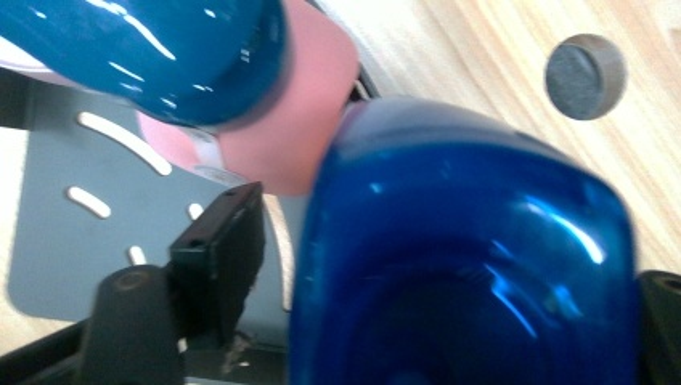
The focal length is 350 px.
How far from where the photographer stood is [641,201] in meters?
0.21

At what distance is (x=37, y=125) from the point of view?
185 mm

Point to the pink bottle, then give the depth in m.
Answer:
(296, 135), 0.094 m

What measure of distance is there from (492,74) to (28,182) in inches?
10.35

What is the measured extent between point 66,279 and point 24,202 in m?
0.05

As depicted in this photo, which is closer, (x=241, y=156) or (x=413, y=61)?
(x=241, y=156)

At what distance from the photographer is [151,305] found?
0.06 metres

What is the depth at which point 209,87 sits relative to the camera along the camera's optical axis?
0.06 meters

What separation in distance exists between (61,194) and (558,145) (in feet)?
0.92

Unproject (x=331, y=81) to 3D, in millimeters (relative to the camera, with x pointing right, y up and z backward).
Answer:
(-3, 34, -108)

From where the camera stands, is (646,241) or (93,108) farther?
(646,241)

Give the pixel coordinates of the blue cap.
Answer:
(468, 241)

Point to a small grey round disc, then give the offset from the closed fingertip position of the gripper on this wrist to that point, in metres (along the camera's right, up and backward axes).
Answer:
(587, 76), offset (0.139, 0.076, -0.095)

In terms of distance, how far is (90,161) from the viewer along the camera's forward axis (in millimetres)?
188

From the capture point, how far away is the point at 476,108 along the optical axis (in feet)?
0.66

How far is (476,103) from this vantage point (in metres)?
0.20

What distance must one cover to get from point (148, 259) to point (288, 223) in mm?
80

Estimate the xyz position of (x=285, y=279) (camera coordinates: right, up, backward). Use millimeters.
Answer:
(-31, -50, -199)

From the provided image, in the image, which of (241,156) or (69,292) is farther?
(69,292)

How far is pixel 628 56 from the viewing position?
204 mm
